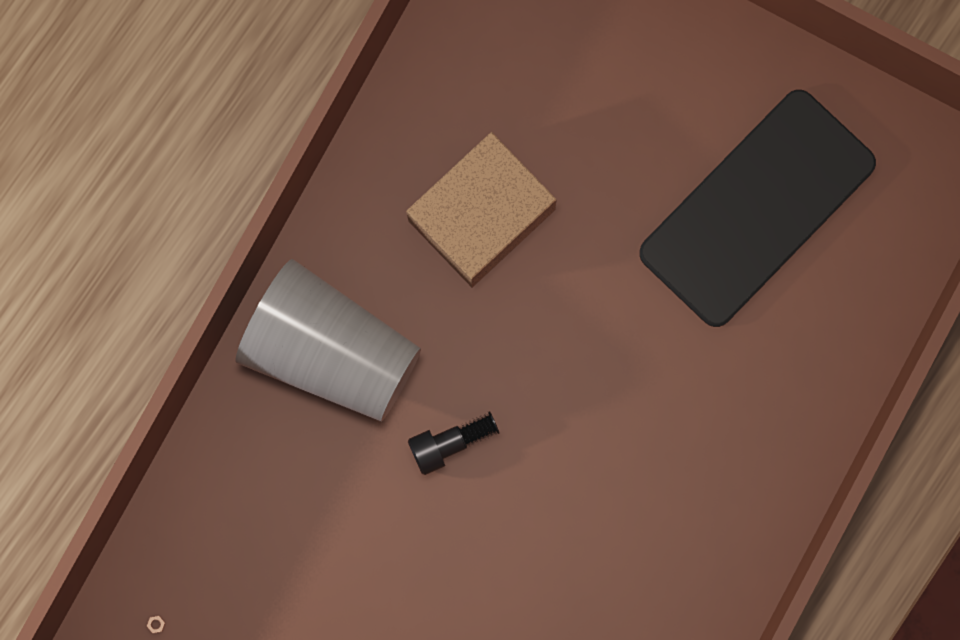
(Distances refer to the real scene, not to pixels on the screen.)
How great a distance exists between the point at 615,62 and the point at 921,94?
19.5 cm

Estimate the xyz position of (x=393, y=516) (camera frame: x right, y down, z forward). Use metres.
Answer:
(-0.054, 0.122, 1.578)

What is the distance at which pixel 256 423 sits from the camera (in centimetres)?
158.6

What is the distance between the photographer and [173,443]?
1.585 m

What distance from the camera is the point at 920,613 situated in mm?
2217

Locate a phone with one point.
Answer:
[757,208]

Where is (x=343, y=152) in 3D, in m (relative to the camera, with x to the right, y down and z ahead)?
(-0.086, -0.106, 1.607)

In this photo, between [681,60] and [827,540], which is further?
[681,60]

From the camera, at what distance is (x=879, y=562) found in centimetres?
157.6

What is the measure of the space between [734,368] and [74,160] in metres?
0.437

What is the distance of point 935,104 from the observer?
1.609 metres

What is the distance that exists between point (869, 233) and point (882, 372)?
0.289 feet

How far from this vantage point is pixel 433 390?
1588mm

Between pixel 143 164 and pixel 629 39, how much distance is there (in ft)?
1.045

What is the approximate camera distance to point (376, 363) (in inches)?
60.10

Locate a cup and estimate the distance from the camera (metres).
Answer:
(326, 344), 1.525 metres

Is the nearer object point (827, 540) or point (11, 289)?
point (827, 540)

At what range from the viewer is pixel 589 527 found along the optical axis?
1.577 m
